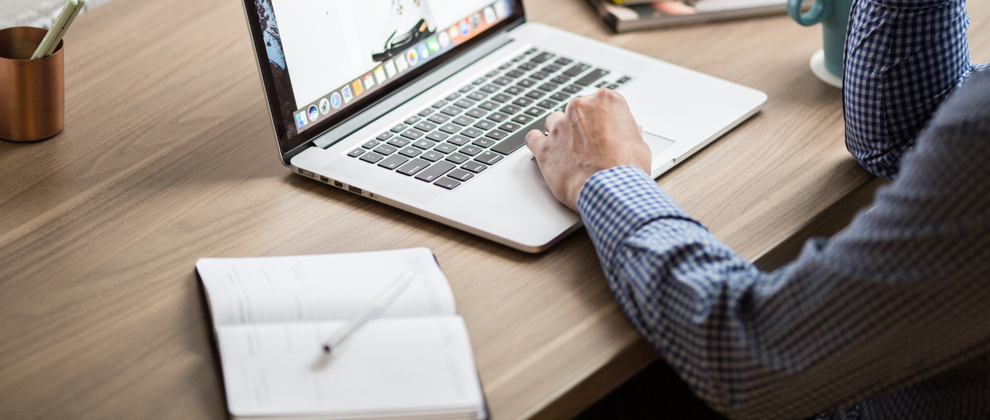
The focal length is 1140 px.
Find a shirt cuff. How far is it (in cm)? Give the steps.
Pixel: (623, 206)
Edges: (581, 216), (669, 196)
Apparent size = sqrt((669 - 581)^2 + (216 - 196)^2) = 90 px
Actual size ≈ 7.5 cm
Depth = focal length * actual size / apparent size = 1140 * 7.5 / 90 = 95.0 cm
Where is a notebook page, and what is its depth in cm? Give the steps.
Pixel: (321, 285)
Edges: (206, 289), (447, 283)
Apparent size = sqrt((447 - 206)^2 + (289 - 283)^2) = 241 px
Actual size ≈ 19.2 cm
Depth = focal length * actual size / apparent size = 1140 * 19.2 / 241 = 90.8 cm
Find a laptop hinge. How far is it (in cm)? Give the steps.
Pixel: (411, 90)
Edges: (292, 153), (514, 25)
Apparent size = sqrt((514 - 292)^2 + (153 - 25)^2) = 256 px
Actual size ≈ 26.3 cm
Depth = focal length * actual size / apparent size = 1140 * 26.3 / 256 = 117.1 cm
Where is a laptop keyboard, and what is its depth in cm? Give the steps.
Pixel: (480, 120)
Edges: (367, 163), (627, 76)
Apparent size = sqrt((627 - 367)^2 + (163 - 76)^2) = 274 px
Actual size ≈ 27.1 cm
Depth = focal length * actual size / apparent size = 1140 * 27.1 / 274 = 112.8 cm
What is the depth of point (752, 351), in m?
0.841
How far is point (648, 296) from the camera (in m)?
0.878
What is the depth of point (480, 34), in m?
1.253
